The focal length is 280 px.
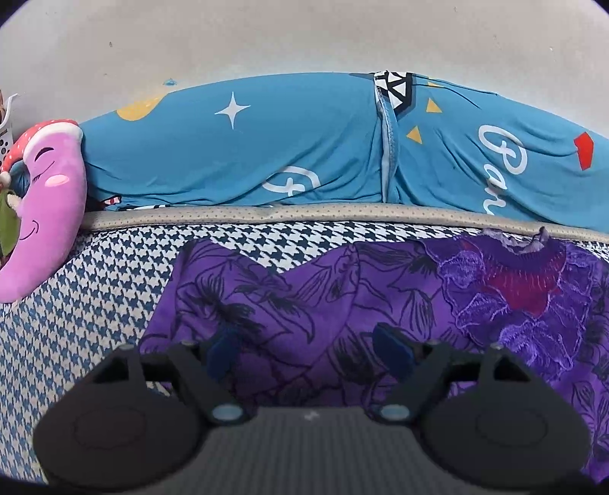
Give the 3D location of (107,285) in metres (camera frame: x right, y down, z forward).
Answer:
(-0.251, 0.028, 0.285)

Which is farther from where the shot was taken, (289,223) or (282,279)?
(289,223)

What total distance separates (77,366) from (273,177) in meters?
0.33

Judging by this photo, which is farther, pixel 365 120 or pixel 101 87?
pixel 101 87

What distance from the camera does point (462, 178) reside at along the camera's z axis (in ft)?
1.04

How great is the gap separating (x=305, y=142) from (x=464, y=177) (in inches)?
8.09

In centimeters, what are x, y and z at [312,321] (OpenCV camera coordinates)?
(0.1, 4.4, 20.6)

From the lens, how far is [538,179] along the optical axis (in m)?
0.29

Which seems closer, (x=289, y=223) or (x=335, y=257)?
(x=335, y=257)

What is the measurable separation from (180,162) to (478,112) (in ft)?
1.34

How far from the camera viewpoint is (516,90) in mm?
298

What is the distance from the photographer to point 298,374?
0.561ft

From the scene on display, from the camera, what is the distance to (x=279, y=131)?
0.32 m

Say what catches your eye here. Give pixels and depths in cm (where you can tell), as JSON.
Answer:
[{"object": "pink moon plush", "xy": [50, 205]}, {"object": "blue printed bedding roll", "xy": [266, 152], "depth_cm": 33.7}, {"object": "purple garment", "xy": [304, 297], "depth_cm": 23.3}, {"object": "houndstooth bed cover", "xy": [95, 289], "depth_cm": 28.0}]

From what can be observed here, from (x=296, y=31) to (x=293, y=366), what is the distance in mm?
419

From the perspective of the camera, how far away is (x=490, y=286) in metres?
0.21

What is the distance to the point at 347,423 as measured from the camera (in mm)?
56

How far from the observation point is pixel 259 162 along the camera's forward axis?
0.34 meters
